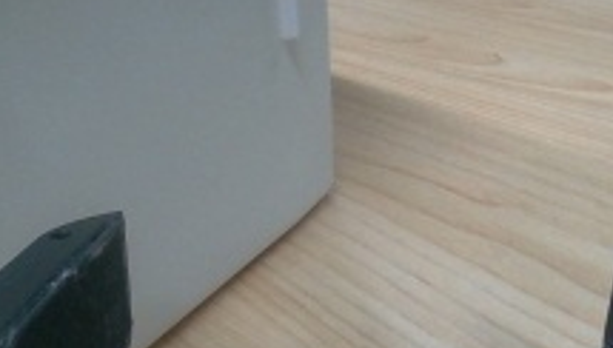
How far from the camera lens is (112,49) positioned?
0.400 feet

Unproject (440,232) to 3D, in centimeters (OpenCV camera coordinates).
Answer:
(4.2, 1.9, 19.5)

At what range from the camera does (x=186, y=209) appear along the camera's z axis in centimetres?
15.5

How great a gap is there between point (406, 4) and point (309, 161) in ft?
0.62

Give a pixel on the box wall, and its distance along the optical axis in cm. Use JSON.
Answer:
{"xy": [61, 124], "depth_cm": 11.8}

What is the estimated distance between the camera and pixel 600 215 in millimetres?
196

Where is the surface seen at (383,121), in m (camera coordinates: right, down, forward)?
(0.031, -0.021, 0.251)

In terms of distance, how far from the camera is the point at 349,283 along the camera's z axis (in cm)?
18.0

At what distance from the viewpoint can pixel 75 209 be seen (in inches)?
5.05

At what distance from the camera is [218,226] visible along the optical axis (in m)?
0.17

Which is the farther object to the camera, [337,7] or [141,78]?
[337,7]

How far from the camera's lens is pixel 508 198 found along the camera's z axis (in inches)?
8.10

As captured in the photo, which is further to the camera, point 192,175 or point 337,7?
point 337,7

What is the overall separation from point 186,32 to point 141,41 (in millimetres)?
12

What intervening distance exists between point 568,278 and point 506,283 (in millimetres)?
18

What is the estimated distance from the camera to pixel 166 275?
157 mm

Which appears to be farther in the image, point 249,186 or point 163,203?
point 249,186

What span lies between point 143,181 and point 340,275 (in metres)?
0.07
